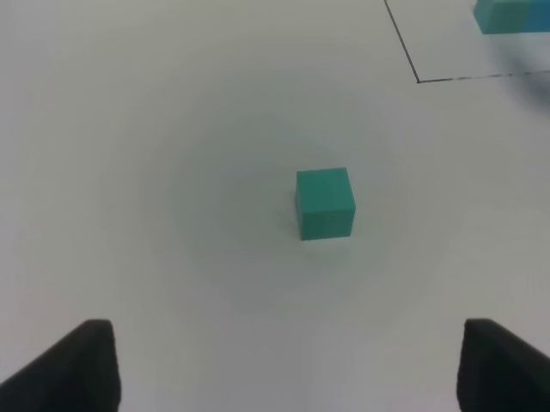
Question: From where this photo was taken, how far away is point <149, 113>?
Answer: It's 50.8 centimeters away.

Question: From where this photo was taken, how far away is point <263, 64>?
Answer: It's 54.9 centimeters away.

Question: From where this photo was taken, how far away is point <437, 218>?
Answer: It's 43.7 centimeters away.

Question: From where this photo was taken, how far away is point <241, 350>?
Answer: It's 37.1 centimeters away.

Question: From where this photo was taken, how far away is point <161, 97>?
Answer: It's 52.1 centimeters away.

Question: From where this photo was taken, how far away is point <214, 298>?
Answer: It's 39.5 centimeters away.

